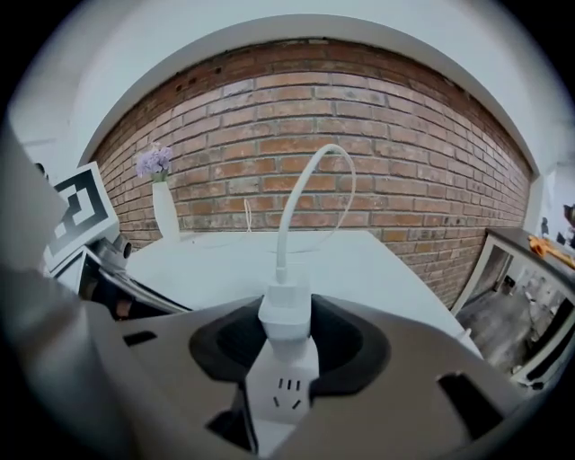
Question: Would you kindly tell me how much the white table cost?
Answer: I'm sorry, but the photo can't show how much the table cost.

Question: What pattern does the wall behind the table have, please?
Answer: Rows of reddish-brown bricks

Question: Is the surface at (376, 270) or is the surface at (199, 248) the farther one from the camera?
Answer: Farther: the surface at (199, 248)

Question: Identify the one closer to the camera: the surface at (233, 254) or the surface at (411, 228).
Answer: It's the surface at (233, 254).

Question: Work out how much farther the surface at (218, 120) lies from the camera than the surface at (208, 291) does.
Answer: 15.4 centimetres, approximately.

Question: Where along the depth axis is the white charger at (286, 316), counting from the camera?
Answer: About 8.4 centimetres from the camera.

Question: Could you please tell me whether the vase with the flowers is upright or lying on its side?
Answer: The vase is standing upright.

